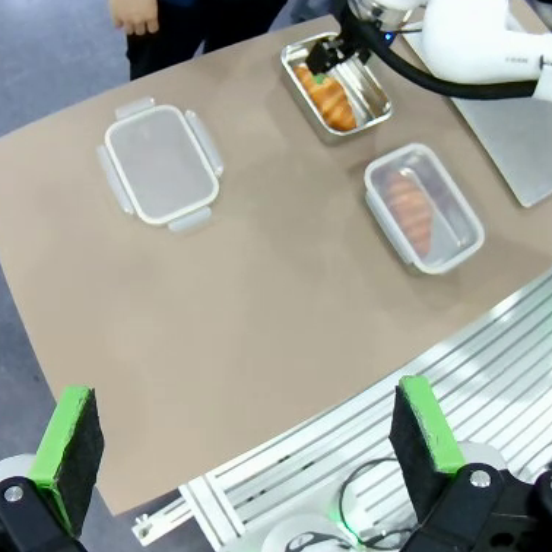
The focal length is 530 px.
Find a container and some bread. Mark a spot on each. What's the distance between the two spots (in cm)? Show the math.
Container: at (453, 225), depth ≈ 79.5 cm
Bread: at (411, 208), depth ≈ 80.6 cm
Difference across the image ≈ 7.4 cm
Depth difference = 80.6 - 79.5 = 1.1 cm
Straight-line distance = √(difference across the image² + depth difference²) = √(7.4² + 1.1²) = 7.5 cm
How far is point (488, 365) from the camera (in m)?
0.89
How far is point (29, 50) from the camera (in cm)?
188.1
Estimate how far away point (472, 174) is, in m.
0.85
